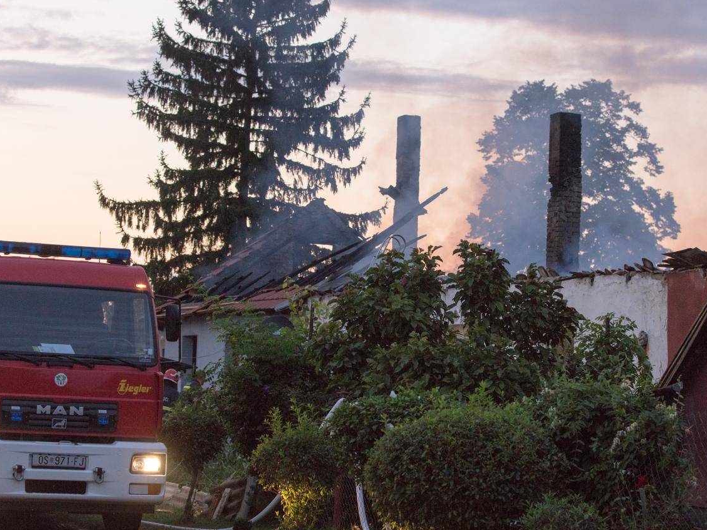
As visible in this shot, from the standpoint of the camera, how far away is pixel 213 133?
128ft

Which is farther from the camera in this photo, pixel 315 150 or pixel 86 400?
pixel 315 150

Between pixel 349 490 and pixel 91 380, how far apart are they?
3282 mm

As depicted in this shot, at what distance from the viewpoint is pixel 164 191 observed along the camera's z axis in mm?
38798

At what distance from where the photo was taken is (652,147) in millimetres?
44422

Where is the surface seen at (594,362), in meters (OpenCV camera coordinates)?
(2.69, 1.09, 12.39)

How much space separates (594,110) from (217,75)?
52.0 feet

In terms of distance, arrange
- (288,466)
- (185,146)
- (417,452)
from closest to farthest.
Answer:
(417,452)
(288,466)
(185,146)

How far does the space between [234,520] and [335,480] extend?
2.79 meters

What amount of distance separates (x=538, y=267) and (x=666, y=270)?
7.39 feet

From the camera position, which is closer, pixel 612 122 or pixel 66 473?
pixel 66 473

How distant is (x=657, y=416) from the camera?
812cm

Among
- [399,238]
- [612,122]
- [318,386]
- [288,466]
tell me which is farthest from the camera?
[612,122]

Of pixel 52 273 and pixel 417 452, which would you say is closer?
pixel 417 452

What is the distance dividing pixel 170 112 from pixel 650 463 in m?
32.0

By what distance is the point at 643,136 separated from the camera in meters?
44.6

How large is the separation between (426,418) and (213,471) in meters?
9.46

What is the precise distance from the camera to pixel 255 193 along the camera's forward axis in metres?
39.7

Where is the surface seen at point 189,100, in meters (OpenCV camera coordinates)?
(-5.65, -5.66, 38.46)

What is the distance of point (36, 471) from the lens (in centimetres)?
1079

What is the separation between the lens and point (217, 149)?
1545 inches

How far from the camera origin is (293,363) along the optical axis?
14454 millimetres

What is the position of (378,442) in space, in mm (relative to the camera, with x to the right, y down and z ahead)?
(195, 1379, 8609)
